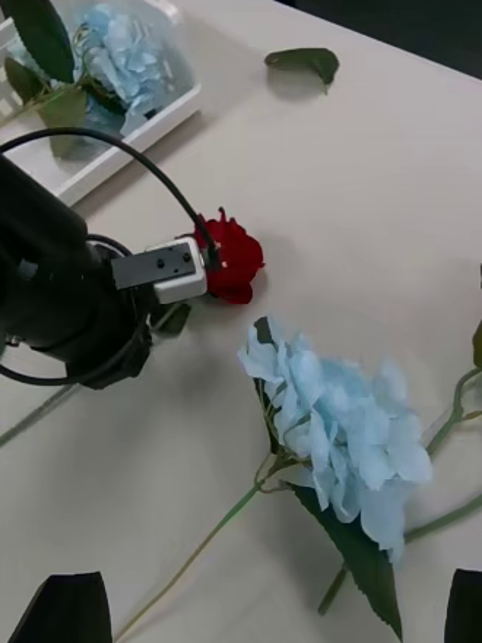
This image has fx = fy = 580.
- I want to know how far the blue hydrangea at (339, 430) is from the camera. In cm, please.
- ~31.8cm.
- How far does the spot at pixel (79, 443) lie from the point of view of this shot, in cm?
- ~50.7cm.
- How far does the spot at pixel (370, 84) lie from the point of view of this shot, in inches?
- ~24.7in.
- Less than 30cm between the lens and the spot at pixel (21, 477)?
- Nope.
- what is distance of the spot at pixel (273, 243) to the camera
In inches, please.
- ~21.8in.
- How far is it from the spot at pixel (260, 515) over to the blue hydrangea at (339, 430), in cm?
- ~14.0cm.
